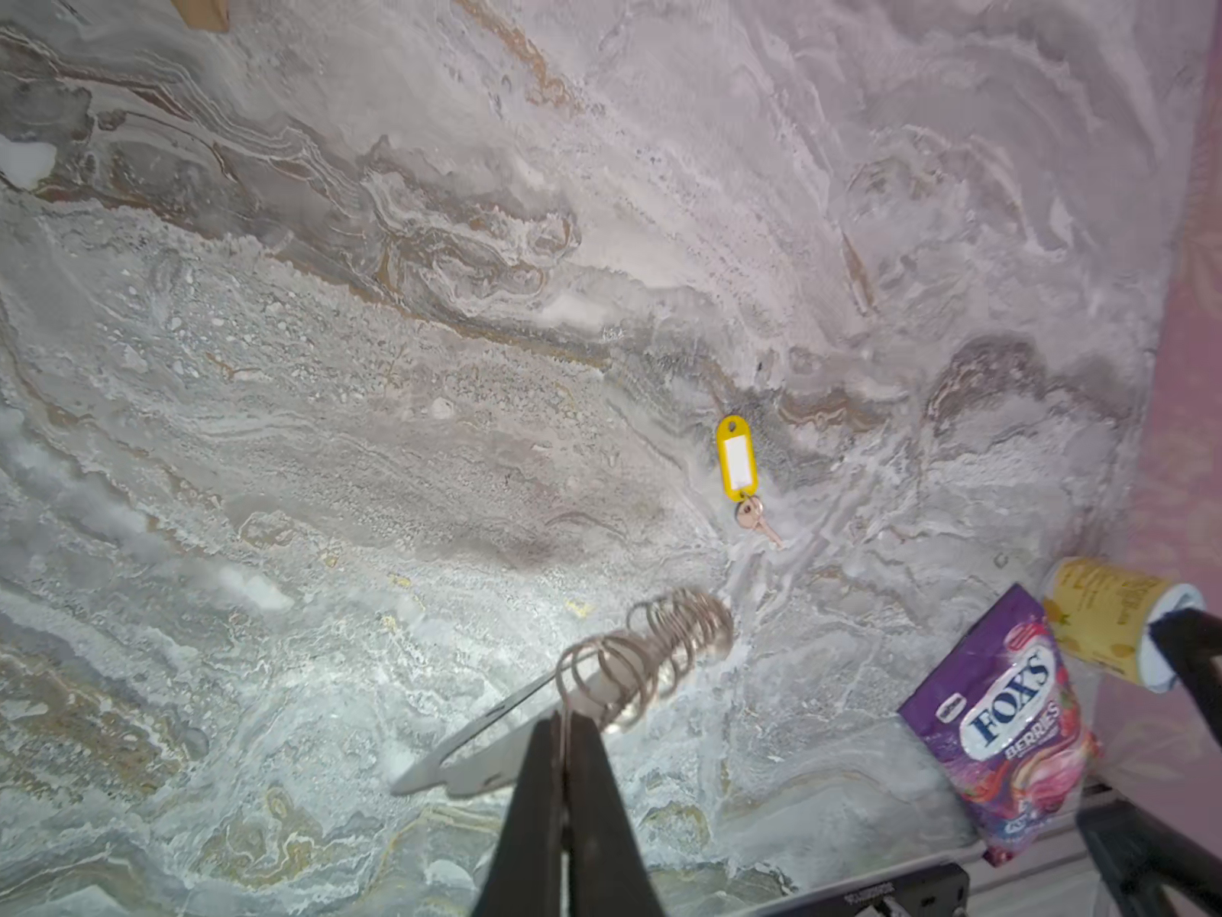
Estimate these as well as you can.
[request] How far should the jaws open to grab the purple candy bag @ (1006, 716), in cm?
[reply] 11.6 cm
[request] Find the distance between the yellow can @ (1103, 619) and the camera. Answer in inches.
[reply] 14.5 in
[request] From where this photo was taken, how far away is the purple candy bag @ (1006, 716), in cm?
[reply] 37.2 cm
